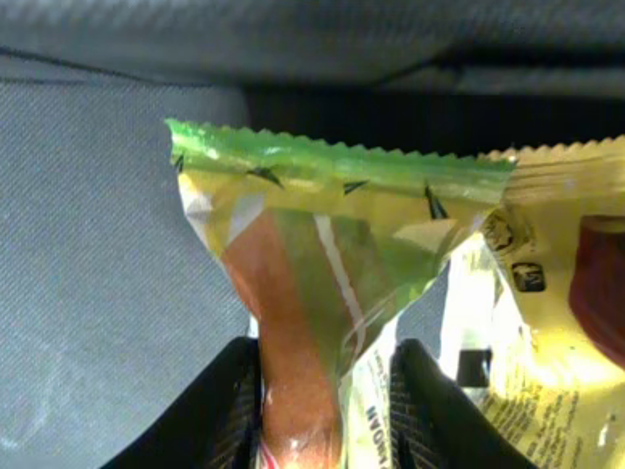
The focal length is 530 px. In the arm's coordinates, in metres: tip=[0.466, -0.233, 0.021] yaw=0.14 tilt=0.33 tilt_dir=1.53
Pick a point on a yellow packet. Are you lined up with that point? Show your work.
Yellow packet: pixel (582, 276)
Going straight down, the gripper lands at: (317, 364)
Offset right in the image ≈ 0.052 m
Offset up in the image ≈ 0.015 m
Image right, in the arm's axes = (cos(yaw), sin(yaw)) = (cos(0.14), sin(0.14)) = (0.990, 0.140)
Image up, in the arm's axes = (-sin(yaw), cos(yaw)) = (-0.140, 0.990)
Move = offset right * image right + offset up * image up = 0.052 * (0.990, 0.140) + 0.015 * (-0.140, 0.990) = (0.049, 0.022) m
Goal = tip + move = (0.466, -0.233) + (0.049, 0.022) = (0.515, -0.211) m
Distance to move = sqrt(0.049^2 + 0.022^2) = 0.054 m
Lined up (within 0.02 m)? 0.054 >= 0.02, so no
